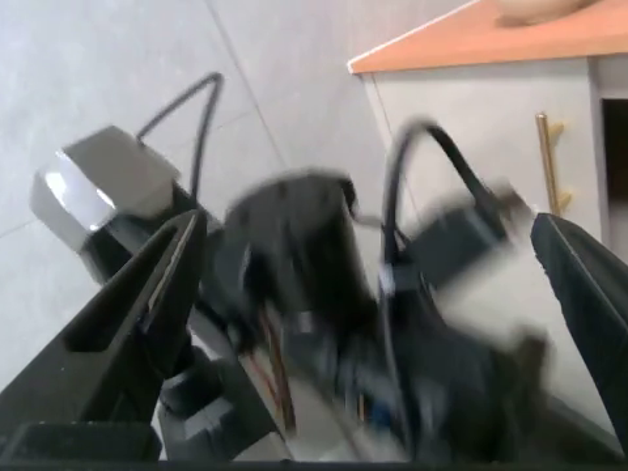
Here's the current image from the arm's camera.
point (192, 424) camera depth: 0.612 m
camera range to point (450, 365): 0.192 m
sensor-to-point (237, 395) distance: 0.627 m
point (207, 433)-point (475, 346) closer to camera: point (475, 346)
